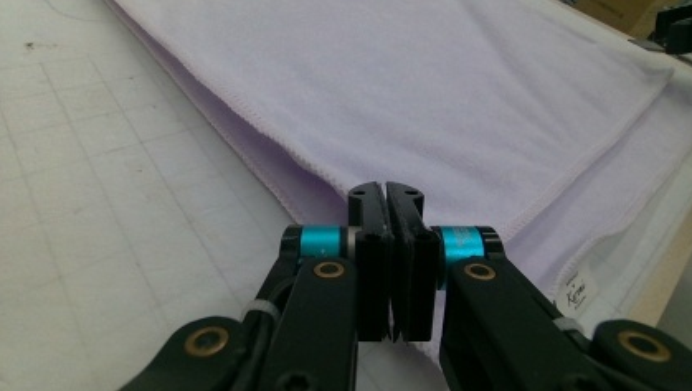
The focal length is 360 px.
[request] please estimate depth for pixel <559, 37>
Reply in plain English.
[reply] The picture puts pixel <559, 37> at a depth of 0.337 m.
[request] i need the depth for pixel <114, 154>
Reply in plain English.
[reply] The distance from the camera to pixel <114, 154> is 0.143 m.
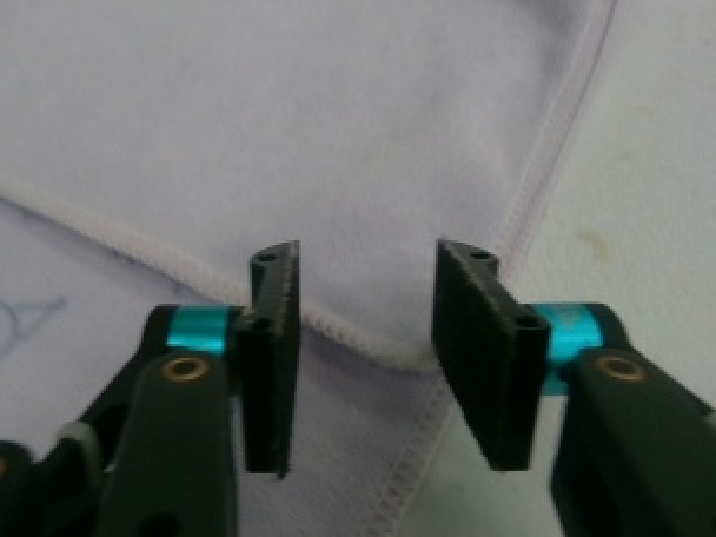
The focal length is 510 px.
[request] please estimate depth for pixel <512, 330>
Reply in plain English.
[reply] The picture puts pixel <512, 330> at a depth of 0.072 m.
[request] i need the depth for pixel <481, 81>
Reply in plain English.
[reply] The distance from the camera to pixel <481, 81> is 0.166 m.
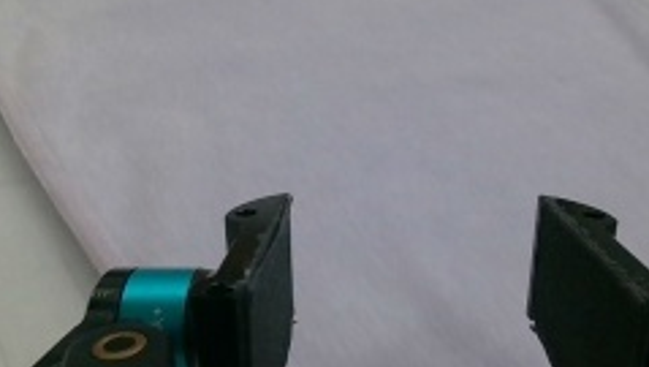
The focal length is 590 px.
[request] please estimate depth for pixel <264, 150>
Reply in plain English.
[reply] The picture puts pixel <264, 150> at a depth of 0.196 m.
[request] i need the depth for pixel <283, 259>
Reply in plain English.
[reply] The distance from the camera to pixel <283, 259> is 0.093 m.
